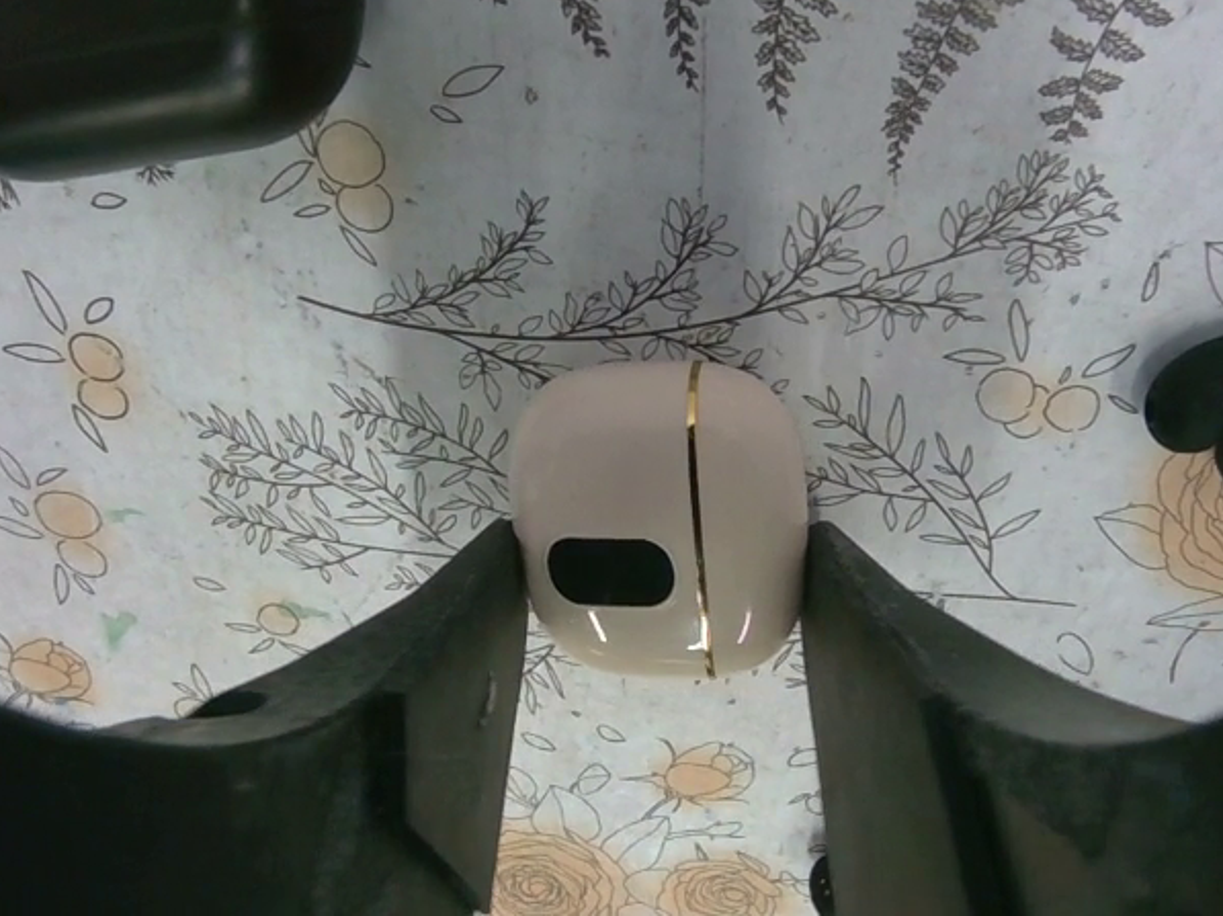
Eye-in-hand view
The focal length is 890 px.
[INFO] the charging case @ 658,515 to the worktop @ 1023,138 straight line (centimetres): 7.2
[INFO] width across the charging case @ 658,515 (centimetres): 4.3
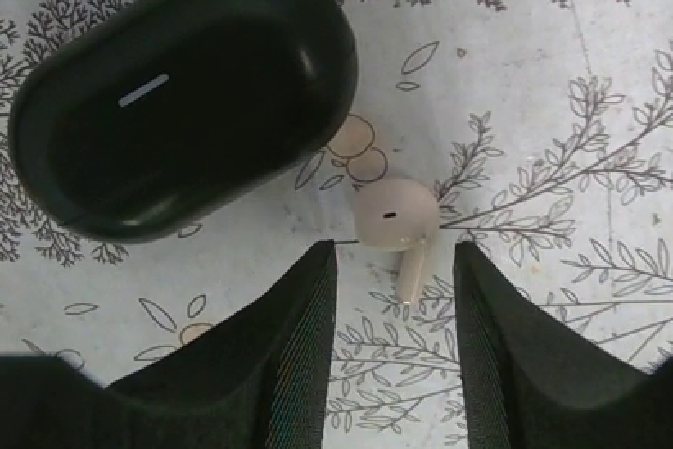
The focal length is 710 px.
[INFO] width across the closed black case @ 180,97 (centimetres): 3.8
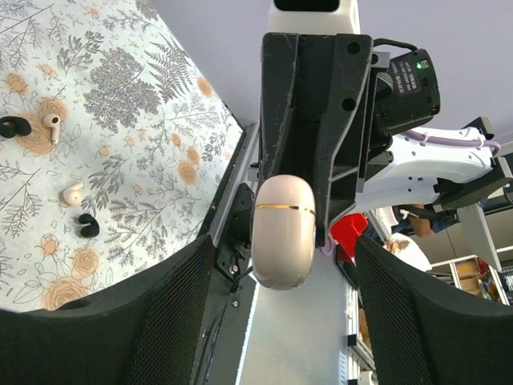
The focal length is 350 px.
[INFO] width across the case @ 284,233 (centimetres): 2.6
